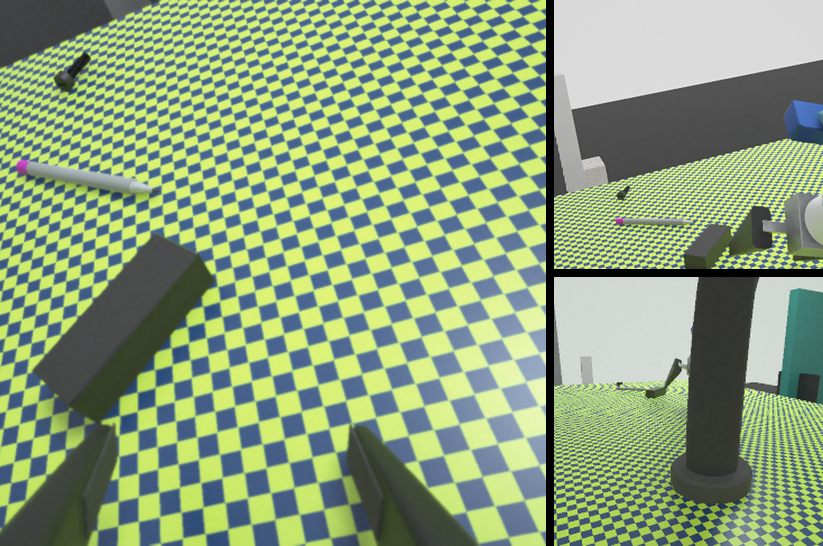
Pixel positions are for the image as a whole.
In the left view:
### What is the projected distance from the fingertips to the bolt at (x=70, y=76) along the approach direction in cm? Return JSON.
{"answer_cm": 26.7}

### Tell me whether the pen at (x=84, y=177) is above or below the gripper axis in the wrist view, and how far. Answer in cm. Return JSON. Use signs: + is down.
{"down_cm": -7.5}

### How far does the TCP still need to travel forward to reach the level of the pen at (x=84, y=177) in cm? Return JSON.
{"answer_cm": 16.3}

### How far ahead along the tool axis is the block at (x=124, y=327) from the TCP in cm? Return JSON.
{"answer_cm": 4.9}

